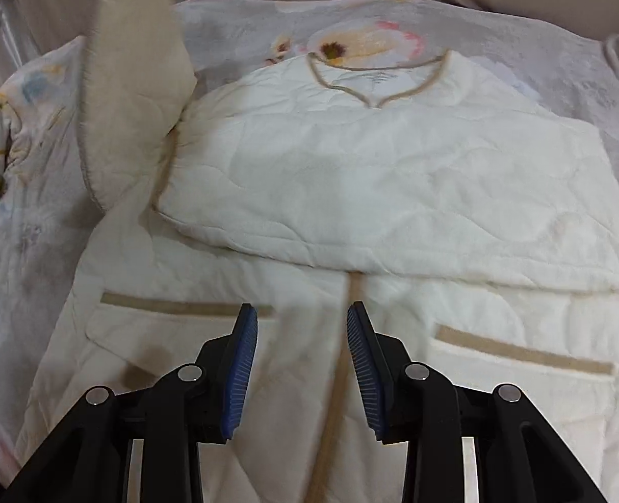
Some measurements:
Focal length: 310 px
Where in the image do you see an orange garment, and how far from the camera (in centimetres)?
not found
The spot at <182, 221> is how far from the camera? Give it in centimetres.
25.5 cm
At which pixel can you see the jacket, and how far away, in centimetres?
<376, 177>, 26.0 cm
